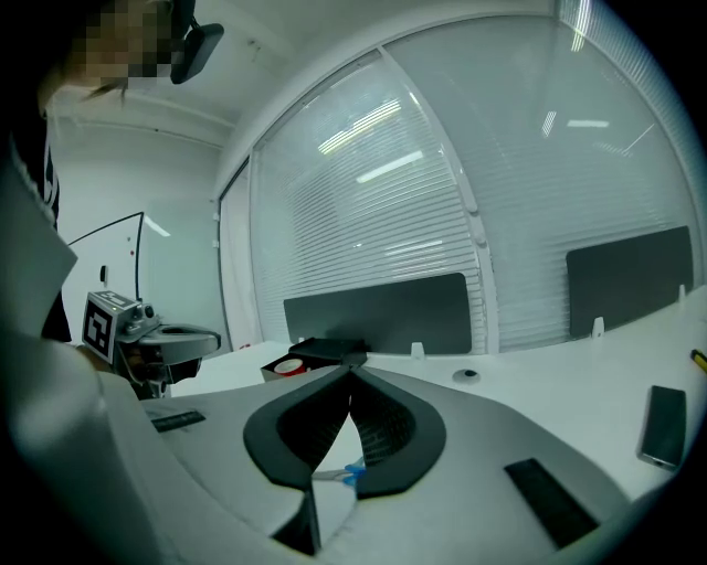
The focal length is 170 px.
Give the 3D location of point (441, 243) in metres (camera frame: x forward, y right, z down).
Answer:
(0.462, 0.264, -0.112)

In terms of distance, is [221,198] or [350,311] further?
[221,198]

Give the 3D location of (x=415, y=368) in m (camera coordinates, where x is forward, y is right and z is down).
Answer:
(0.428, 0.178, 0.251)

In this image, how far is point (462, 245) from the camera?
0.430 meters

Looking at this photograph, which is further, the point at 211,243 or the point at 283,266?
the point at 211,243

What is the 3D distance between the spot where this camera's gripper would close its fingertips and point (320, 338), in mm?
618

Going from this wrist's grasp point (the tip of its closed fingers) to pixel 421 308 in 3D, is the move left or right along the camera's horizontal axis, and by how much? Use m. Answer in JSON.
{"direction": "right", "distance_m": 0.206}

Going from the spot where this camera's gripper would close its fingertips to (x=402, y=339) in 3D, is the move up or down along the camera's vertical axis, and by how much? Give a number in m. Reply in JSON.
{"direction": "down", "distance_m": 0.134}

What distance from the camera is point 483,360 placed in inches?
14.28

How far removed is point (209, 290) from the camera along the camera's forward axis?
1.459 m

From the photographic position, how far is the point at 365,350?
1.793 ft

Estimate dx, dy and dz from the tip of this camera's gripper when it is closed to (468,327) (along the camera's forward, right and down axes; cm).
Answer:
(29.0, 32.4, 7.6)

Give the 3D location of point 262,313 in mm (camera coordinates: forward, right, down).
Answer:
(1038, -619, 227)

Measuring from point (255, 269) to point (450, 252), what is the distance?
1.138 metres

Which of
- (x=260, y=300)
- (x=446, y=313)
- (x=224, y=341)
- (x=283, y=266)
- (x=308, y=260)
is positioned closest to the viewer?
(x=446, y=313)

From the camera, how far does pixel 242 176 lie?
134.2 cm

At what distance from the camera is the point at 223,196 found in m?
1.601

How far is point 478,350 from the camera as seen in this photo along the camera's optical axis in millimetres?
391

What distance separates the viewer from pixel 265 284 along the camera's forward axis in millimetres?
990

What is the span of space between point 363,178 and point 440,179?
28.7 cm

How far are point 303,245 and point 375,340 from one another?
1.800 ft

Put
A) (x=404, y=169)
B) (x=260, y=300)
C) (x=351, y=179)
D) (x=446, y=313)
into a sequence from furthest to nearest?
(x=260, y=300) > (x=351, y=179) > (x=404, y=169) > (x=446, y=313)

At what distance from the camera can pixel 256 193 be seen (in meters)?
1.065

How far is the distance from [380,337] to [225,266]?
1.826m

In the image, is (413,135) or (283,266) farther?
(283,266)

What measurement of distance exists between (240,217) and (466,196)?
5.721ft

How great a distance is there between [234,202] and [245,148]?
56.0 centimetres
